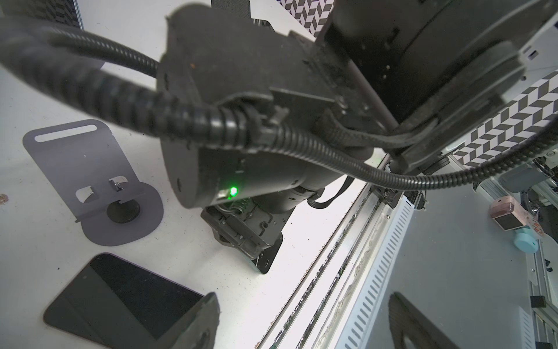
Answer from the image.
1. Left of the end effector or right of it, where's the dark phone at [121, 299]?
Left.
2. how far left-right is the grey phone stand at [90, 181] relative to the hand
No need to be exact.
Left: 22 cm.
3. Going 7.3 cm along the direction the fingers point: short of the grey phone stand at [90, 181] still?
Yes.
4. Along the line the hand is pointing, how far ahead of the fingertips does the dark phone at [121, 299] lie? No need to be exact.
9 cm.
